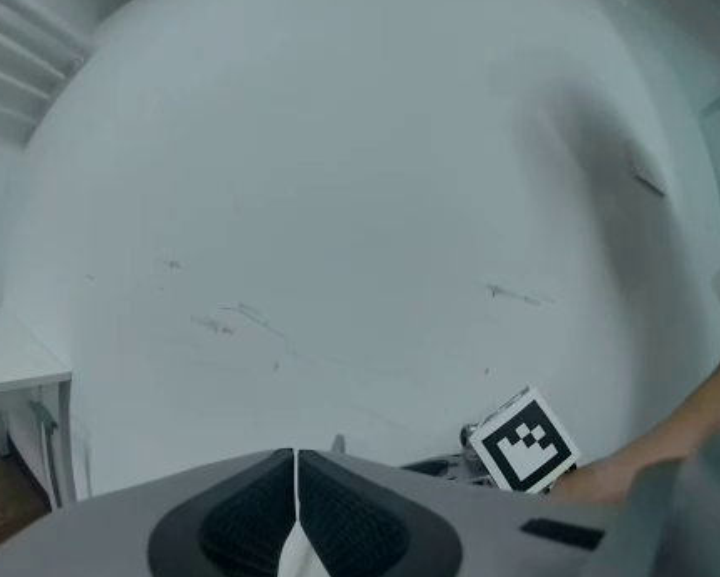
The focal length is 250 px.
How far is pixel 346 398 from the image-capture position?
0.31 m

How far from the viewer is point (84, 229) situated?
0.39 meters

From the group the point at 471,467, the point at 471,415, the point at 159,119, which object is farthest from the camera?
the point at 159,119

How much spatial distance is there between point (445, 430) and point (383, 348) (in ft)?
0.44

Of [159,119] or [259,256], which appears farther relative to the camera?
[159,119]

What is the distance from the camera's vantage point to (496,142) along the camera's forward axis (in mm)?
348

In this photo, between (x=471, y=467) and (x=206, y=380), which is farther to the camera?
(x=206, y=380)

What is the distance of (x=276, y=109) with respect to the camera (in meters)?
0.38

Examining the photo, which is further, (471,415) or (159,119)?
(159,119)

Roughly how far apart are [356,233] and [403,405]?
0.23 meters

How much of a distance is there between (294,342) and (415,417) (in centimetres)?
18.7

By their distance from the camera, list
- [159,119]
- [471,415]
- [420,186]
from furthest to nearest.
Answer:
[159,119]
[420,186]
[471,415]

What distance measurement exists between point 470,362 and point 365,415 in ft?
0.49

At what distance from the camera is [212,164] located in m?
0.38

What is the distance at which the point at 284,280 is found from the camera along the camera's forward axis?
0.34 m

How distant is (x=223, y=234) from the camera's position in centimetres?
35.4

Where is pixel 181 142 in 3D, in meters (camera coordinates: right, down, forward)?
(-0.328, -0.303, 0.391)

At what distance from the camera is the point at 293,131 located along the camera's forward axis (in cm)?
37.1

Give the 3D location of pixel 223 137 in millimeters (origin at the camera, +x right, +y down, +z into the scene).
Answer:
(-226, -279, 382)

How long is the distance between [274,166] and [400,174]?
0.19 m

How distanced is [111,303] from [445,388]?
0.62 meters

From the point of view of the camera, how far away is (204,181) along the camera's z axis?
37.1 centimetres

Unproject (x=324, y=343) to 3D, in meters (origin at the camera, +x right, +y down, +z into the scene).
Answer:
(-0.044, 0.072, 0.322)
